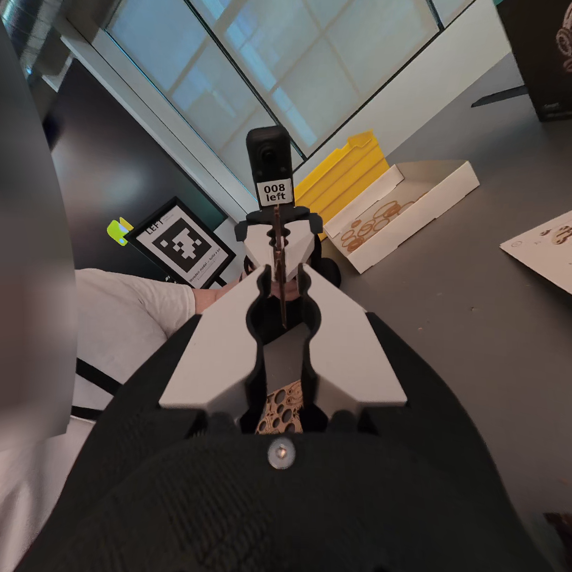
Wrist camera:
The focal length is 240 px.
Find the depth of the bin at pixel (340, 185). Answer in cm.
46.0
Find the depth of point (159, 129). Answer in cm.
234.7
Find the depth of point (500, 383). Answer in cm.
13.9
Find the depth of point (287, 481). Answer in cm.
4.6
Find the depth of point (143, 70). Answer in cm.
233.9
Find the depth of point (86, 270). Answer in cm.
38.9
the depth at point (214, 140) in cm?
260.6
